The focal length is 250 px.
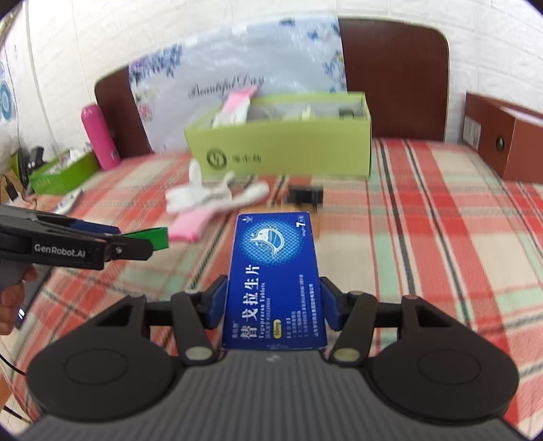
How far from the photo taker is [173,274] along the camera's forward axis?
25.2 cm

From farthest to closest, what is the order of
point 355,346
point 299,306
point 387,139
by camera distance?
point 387,139 → point 299,306 → point 355,346

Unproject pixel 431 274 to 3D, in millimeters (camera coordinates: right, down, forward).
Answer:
(152, 53, 202)

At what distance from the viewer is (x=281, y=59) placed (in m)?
0.407

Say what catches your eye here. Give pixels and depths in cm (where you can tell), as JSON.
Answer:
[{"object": "green tray", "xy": [65, 174], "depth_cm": 48.7}, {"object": "green box", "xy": [153, 237]}, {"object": "open lime carton", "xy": [289, 149], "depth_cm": 34.1}, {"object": "brown box", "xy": [502, 135]}, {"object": "blue box", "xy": [274, 271], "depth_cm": 12.8}, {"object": "pink bottle", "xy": [100, 135], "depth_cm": 53.6}]

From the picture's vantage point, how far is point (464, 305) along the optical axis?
0.166 metres

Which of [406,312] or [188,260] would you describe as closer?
[406,312]

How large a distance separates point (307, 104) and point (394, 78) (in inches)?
7.02

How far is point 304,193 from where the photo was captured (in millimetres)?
261

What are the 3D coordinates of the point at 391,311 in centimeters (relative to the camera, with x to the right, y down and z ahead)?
(4.4, 3.4, 8.1)

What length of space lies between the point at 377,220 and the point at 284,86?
0.320m

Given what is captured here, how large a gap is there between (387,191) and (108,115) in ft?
2.340

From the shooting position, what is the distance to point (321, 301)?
113 millimetres

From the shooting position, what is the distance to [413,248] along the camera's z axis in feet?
0.759

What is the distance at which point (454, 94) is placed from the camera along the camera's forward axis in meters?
0.369

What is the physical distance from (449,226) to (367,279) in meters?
0.135

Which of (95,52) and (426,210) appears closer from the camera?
(426,210)

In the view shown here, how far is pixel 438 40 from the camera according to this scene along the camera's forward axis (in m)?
0.302
